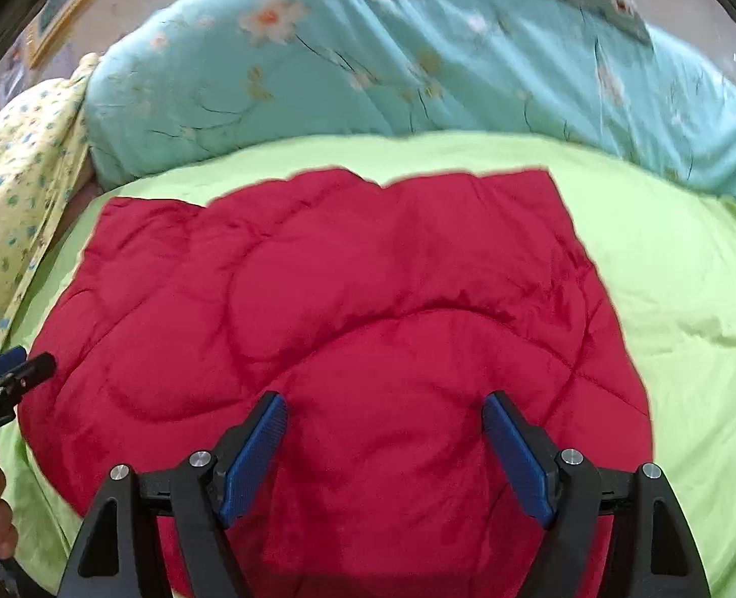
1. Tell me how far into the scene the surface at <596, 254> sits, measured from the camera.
Around 9.9 in
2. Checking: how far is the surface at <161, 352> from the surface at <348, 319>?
Around 3.9 in
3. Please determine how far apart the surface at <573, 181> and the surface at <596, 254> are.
Around 5.7 in
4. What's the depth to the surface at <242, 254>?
Around 7.0 in
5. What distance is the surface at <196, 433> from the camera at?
Around 4.2 in
